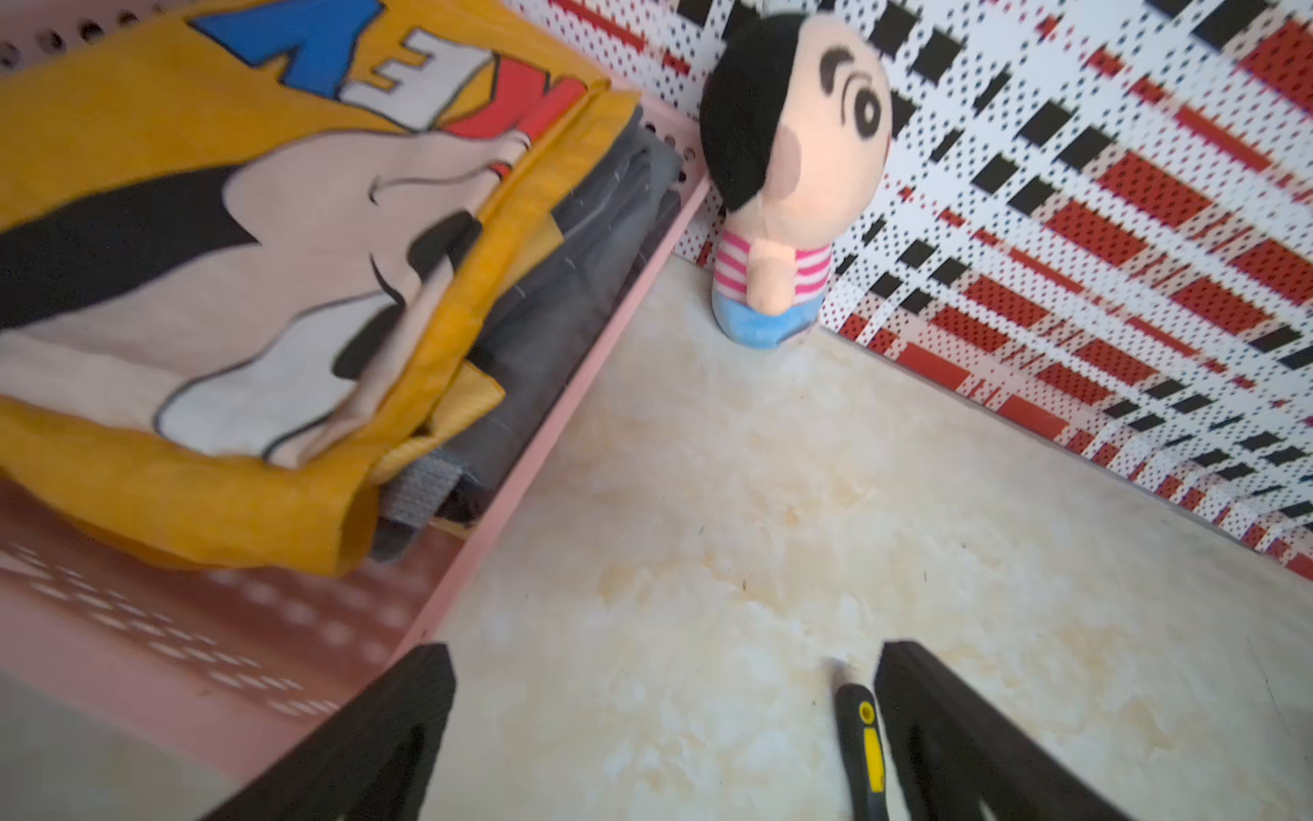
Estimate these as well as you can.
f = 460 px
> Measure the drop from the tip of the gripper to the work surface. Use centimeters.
12.0 centimetres.
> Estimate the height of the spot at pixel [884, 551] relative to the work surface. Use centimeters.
0.0 centimetres.
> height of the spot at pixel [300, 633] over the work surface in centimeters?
0.0 centimetres.
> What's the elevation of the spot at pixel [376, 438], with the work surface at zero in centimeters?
8.3 centimetres.
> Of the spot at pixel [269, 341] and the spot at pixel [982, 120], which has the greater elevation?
The spot at pixel [982, 120].
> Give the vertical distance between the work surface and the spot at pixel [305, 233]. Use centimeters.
8.0 centimetres.
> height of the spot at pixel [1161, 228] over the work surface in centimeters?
15.5 centimetres.
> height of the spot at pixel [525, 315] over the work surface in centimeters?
5.9 centimetres.
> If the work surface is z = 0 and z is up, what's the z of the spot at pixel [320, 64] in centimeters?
8.5 centimetres.
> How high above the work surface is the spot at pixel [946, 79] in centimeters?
16.0 centimetres.
